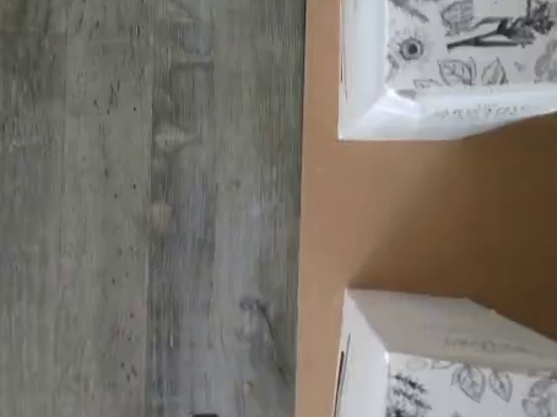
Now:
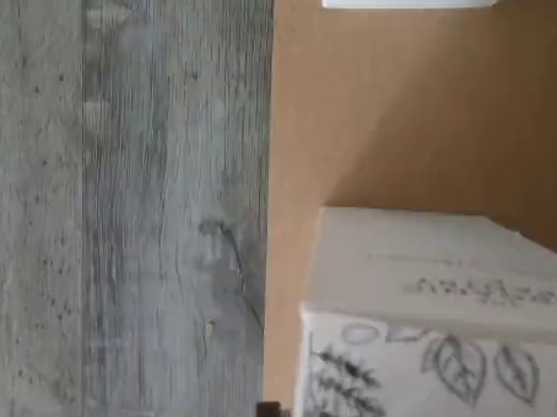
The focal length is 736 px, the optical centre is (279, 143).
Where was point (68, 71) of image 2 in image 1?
[139, 181]
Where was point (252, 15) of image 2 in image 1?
[281, 137]
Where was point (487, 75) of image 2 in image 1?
[460, 189]
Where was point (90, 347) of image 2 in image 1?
[151, 403]
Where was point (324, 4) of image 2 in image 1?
[340, 136]
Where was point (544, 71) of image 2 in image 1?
[502, 187]
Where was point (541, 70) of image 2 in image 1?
[500, 186]
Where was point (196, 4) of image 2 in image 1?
[239, 129]
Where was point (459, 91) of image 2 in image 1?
[440, 201]
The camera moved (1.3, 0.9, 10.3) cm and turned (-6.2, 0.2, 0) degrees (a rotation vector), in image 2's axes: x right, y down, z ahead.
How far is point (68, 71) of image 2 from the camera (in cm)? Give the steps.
Match in image 1: (139, 181)
Lens distortion: small
With the camera's turn undone = (139, 181) rotated by (6.2, -0.2, 0) degrees = (136, 101)
Shift in x = 136 - 68 = 68 px
Pixels from centre = 136 - 279 = -143 px
Depth = (focal length * move right - pixels from centre * move ahead) / shift = (736 * 1.3 - (-143) * 10.3) / 68 = (956.8 - (-1472.9)) / 68 = 2429.7 / 68 = 35.7 cm
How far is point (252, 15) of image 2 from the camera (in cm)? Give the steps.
Match in image 1: (281, 137)
Lens distortion: small
With the camera's turn undone = (281, 137) rotated by (6.2, -0.2, 0) degrees = (278, 57)
Shift in y = 57 - 15 = 42 px
Pixels from centre = 57 - 143 = -86 px
Depth = (focal length * move down - pixels from centre * move ahead) / shift = (736 * 0.9 - (-86) * 10.3) / 42 = (662.4 - (-885.8)) / 42 = 1548.2 / 42 = 36.9 cm
